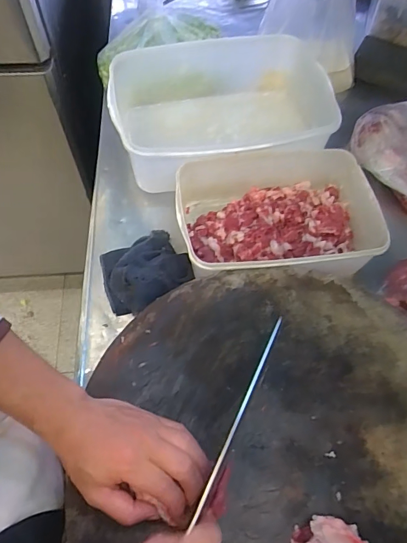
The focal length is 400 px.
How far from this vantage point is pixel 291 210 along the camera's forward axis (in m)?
0.575

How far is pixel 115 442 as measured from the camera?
341 mm

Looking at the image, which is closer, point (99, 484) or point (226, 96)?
point (99, 484)

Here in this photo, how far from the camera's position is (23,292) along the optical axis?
1.433 m

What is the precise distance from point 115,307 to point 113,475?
0.255m

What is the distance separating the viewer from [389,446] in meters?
0.402

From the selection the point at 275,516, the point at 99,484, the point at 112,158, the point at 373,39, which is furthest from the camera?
the point at 373,39

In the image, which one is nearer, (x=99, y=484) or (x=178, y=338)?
(x=99, y=484)

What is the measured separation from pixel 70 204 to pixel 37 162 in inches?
4.53

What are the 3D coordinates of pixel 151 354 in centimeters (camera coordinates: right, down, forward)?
(-5.7, 9.0, 44.2)

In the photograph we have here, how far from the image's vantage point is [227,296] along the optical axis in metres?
0.476

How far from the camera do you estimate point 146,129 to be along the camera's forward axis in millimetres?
708

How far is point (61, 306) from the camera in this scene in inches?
55.46

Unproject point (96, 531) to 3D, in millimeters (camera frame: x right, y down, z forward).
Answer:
(-96, 234, 364)

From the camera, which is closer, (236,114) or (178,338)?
(178,338)

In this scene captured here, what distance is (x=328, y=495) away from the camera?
1.249ft

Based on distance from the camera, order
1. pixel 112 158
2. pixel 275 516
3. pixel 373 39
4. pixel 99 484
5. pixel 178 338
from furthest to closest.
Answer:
pixel 373 39, pixel 112 158, pixel 178 338, pixel 275 516, pixel 99 484

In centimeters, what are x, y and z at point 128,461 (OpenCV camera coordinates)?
(-6.1, 15.5, 33.1)

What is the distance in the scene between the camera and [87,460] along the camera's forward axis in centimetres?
33.7

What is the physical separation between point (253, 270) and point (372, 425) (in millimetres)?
210

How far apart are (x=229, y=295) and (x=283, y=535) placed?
24.2 cm

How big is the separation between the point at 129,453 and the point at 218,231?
0.317 meters

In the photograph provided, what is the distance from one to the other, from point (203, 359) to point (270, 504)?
5.92 inches
